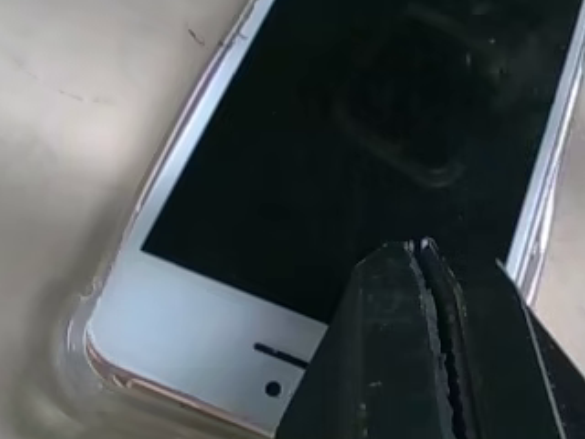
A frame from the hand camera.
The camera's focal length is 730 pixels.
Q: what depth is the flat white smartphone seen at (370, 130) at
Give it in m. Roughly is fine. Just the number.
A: 0.12
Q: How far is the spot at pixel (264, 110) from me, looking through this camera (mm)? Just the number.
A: 119
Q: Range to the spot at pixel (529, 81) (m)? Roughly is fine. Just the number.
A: 0.13
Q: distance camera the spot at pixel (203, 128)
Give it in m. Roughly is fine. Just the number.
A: 0.12
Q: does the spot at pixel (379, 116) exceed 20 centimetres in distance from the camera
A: no
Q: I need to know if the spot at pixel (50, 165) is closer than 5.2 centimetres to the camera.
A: no
